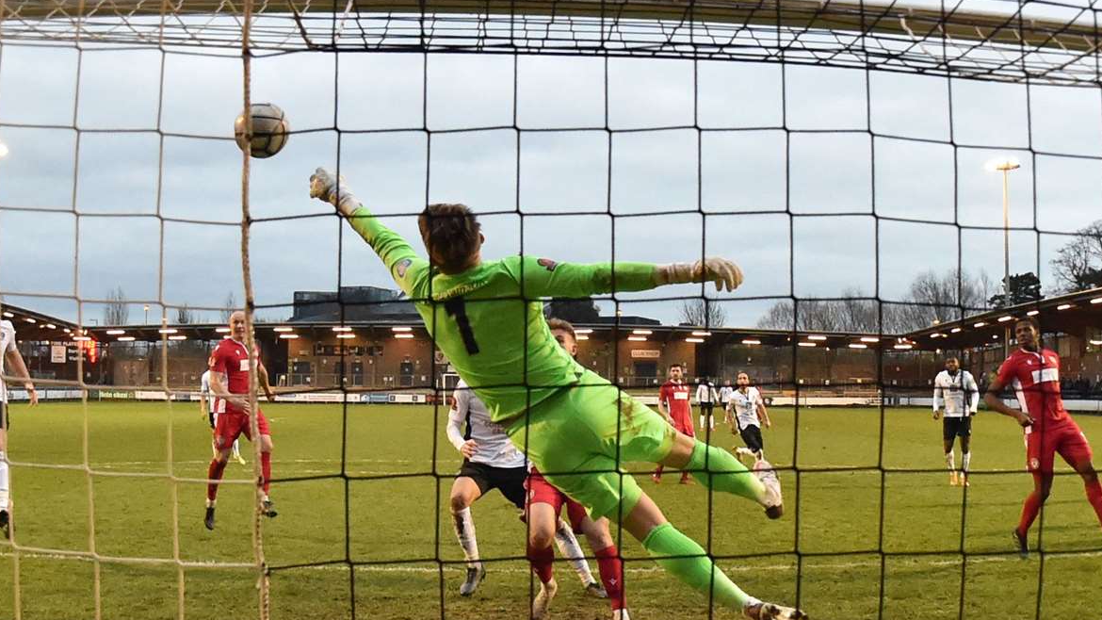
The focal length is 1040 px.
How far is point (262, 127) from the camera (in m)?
3.29
